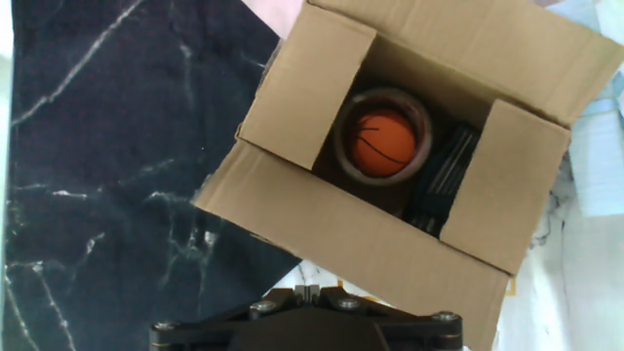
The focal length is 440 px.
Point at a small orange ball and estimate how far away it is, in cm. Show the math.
Position in the image: (383, 141)
Endpoints: (373, 111), (391, 175)
Apparent span = √((391 - 373)² + (175 - 111)²) = 66 px
True span ≈ 5.8 cm
Depth = focal length × true span / apparent span = 440 × 5.8 / 66 = 38.7 cm
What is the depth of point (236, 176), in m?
0.288
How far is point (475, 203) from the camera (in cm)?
29.3
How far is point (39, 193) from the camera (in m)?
0.442
